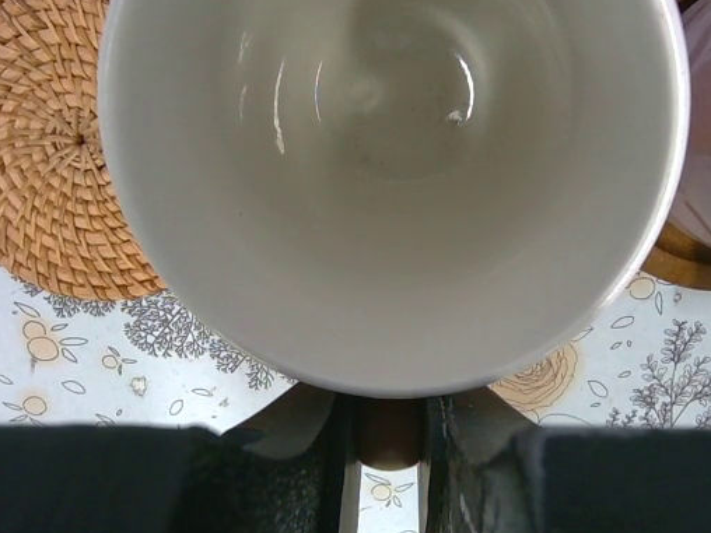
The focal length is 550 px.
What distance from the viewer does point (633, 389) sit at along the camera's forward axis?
0.202 m

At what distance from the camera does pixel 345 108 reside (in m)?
0.127

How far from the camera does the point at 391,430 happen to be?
0.107 metres

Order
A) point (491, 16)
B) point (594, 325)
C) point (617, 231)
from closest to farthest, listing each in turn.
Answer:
point (617, 231), point (491, 16), point (594, 325)

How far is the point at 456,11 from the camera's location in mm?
113

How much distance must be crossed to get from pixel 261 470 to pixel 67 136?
0.173 meters

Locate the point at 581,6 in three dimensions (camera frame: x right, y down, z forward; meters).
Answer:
(0.036, -0.042, 0.084)

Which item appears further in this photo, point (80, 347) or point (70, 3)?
point (80, 347)

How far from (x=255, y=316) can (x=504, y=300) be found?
0.040 metres

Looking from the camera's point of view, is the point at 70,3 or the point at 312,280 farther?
the point at 70,3

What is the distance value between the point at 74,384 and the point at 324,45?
16.4cm

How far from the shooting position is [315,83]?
0.388 ft

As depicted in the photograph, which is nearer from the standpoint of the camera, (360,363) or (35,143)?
(360,363)

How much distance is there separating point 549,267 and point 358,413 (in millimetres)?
43

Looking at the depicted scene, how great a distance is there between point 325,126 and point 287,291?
0.164 feet

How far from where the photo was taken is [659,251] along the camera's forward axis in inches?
7.02

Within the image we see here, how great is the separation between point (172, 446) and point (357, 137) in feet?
0.343

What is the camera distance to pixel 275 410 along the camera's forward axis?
88 mm

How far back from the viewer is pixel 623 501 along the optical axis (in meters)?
0.030

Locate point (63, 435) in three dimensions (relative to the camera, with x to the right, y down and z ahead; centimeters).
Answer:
(-1.8, 1.1, 3.6)

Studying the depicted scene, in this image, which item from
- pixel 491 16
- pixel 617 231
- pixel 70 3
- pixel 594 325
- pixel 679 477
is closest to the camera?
pixel 679 477

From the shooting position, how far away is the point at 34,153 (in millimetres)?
184

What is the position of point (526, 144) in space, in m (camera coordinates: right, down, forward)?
(0.034, -0.024, 0.107)
